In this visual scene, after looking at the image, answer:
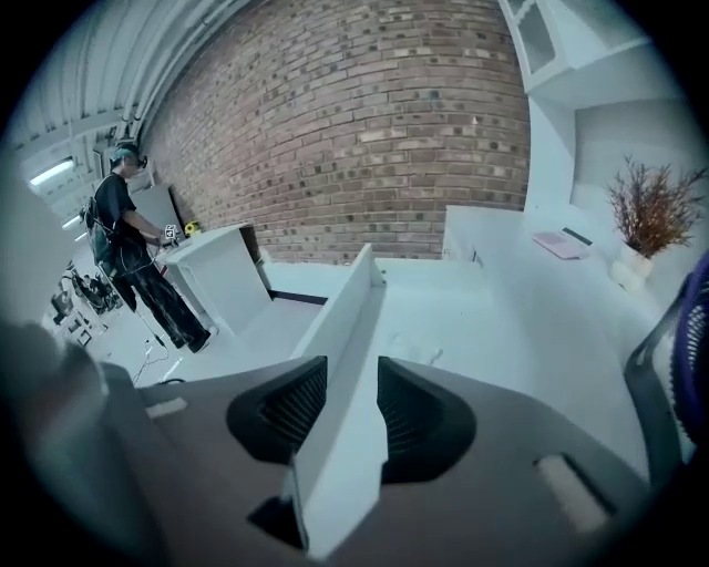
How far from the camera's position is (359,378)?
243 mm

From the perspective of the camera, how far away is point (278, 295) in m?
1.499

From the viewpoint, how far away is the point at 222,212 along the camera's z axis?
1231 mm

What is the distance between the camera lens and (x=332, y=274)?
3.925 feet

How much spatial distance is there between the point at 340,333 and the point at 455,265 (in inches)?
11.61

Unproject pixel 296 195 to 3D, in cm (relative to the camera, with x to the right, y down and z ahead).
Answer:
(-36.6, -52.1, 95.3)

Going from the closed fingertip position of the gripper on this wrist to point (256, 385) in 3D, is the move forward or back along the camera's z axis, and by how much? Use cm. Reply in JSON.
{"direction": "back", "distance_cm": 5.4}

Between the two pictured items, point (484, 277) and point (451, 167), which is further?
point (451, 167)

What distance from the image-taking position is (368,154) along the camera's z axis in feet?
2.344

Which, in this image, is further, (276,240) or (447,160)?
(276,240)

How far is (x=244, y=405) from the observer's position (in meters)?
0.049

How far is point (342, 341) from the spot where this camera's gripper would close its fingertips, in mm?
190

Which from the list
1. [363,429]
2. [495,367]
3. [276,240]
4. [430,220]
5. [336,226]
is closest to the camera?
[363,429]

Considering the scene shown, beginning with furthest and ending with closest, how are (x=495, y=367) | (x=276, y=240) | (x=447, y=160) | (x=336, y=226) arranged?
(x=276, y=240) → (x=336, y=226) → (x=447, y=160) → (x=495, y=367)

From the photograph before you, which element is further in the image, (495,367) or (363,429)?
(495,367)

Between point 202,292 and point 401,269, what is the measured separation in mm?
1307

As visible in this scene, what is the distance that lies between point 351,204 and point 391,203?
221 millimetres

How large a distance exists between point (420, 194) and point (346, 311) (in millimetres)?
741

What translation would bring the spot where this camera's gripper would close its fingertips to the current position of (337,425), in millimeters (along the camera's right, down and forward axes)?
(-17, 148, 78)

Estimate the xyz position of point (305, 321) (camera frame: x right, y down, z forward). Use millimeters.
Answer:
(-383, 332, 1239)

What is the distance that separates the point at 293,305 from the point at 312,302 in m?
0.189

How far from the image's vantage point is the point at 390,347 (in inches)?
11.17

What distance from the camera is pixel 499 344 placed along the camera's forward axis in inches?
9.14

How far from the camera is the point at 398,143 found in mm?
645

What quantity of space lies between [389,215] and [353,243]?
28.0 cm

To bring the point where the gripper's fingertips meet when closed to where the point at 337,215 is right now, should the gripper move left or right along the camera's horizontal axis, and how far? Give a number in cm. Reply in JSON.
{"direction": "left", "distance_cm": 9.7}

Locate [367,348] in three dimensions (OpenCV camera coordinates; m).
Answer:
(0.022, 0.126, 0.290)
